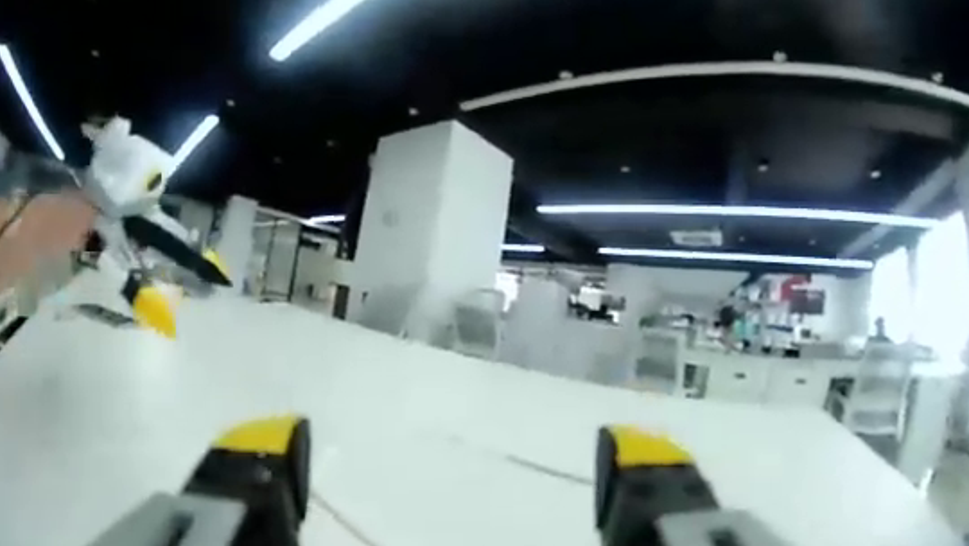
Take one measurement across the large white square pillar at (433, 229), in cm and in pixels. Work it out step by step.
Physical size: about 125.8 cm
Edge pixels: (364, 217), (501, 242)
Size in the image = sqrt((501 - 364)^2 + (242 - 217)^2) = 139 px
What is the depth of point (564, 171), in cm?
389.1
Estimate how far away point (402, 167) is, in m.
3.26
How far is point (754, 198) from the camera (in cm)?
330.7
